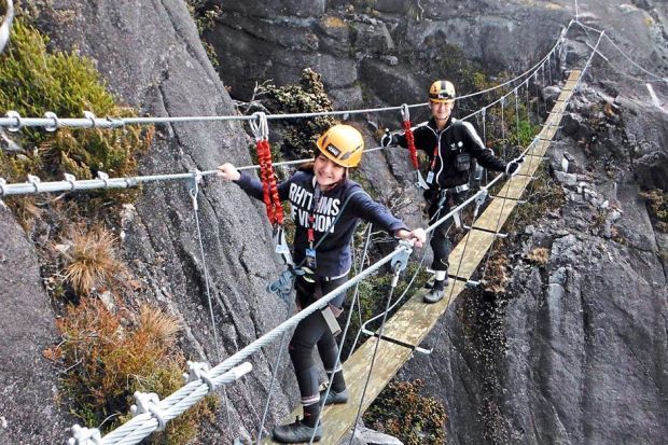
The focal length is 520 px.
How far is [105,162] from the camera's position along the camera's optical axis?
3.61 m

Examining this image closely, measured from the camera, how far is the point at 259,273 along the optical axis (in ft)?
15.0

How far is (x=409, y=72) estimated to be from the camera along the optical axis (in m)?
10.3

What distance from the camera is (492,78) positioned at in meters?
10.2

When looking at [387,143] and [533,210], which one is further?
[533,210]

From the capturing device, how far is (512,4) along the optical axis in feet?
35.6

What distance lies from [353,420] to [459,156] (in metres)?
2.28

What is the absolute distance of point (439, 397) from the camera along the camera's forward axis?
22.1ft

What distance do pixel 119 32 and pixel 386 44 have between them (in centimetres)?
703

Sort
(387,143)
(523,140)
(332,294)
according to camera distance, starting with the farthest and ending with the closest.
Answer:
(523,140) → (387,143) → (332,294)

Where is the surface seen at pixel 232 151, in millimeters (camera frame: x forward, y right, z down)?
(5066, -994, -694)

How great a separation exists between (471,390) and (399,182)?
380 cm

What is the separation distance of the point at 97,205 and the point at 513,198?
16.7ft

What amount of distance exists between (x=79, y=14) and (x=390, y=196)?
229 inches

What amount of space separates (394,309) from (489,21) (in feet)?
22.1

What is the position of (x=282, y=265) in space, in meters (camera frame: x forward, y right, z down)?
(5.12, -0.51, 0.43)

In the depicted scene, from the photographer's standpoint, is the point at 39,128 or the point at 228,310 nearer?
the point at 39,128

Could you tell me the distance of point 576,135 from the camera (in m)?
9.05

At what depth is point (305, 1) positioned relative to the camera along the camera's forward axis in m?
9.73

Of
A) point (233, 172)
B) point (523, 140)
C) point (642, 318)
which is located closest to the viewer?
point (233, 172)

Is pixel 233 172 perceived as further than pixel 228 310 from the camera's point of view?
No

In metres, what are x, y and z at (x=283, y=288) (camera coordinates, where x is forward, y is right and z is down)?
(2.82, -0.27, 0.36)

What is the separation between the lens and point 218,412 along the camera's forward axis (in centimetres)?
343
